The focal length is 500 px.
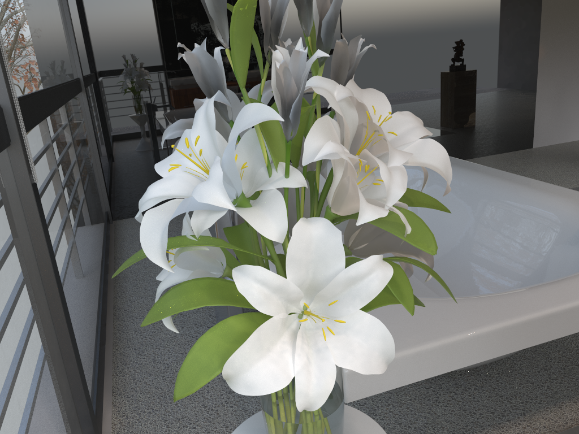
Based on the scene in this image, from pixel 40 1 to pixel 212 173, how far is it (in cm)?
372

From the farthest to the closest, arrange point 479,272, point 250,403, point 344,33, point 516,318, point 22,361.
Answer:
point 344,33 → point 479,272 → point 250,403 → point 22,361 → point 516,318

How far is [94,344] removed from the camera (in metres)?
2.43

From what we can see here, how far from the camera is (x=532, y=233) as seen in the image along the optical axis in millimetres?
1981

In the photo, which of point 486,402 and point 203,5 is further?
point 486,402

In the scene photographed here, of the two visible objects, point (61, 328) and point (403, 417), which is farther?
point (403, 417)

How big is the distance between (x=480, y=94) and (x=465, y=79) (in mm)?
226

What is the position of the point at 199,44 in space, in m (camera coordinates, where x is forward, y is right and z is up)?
(3.73, -0.67, 1.25)

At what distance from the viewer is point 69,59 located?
4.32 m

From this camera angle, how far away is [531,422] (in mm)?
1526

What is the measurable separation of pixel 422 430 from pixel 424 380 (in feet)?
0.81

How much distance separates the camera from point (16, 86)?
5.33ft

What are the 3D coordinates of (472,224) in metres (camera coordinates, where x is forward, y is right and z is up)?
(2.30, 0.84, -0.06)

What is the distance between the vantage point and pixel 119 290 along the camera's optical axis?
2674 millimetres

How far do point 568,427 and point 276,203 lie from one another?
55.0 inches

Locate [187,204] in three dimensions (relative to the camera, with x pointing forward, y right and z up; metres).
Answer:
(0.53, -0.11, 0.01)

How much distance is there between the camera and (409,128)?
672mm

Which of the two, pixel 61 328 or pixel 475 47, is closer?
pixel 61 328

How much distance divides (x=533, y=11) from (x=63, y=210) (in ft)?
14.1

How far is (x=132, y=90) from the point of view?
3.67 metres

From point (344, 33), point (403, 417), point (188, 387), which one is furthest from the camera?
point (344, 33)

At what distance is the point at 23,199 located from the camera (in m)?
1.18

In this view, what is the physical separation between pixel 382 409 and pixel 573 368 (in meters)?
0.70
